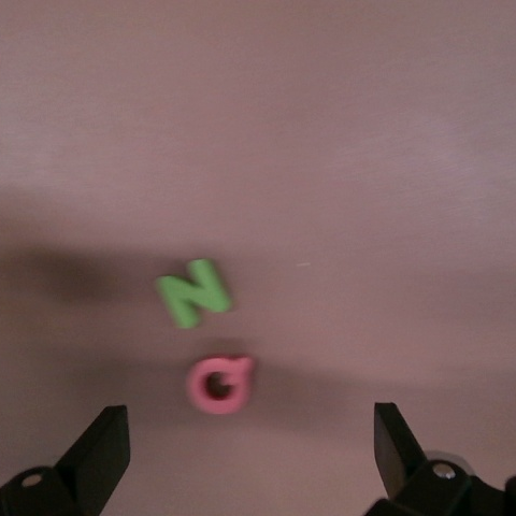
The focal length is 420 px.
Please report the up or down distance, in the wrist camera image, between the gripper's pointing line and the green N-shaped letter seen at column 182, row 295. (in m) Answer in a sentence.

The up/down move of the end effector in its own frame that lines it up with the green N-shaped letter seen at column 182, row 295 is 0.032 m up.

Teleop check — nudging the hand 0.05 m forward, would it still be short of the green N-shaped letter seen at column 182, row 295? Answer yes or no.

Yes

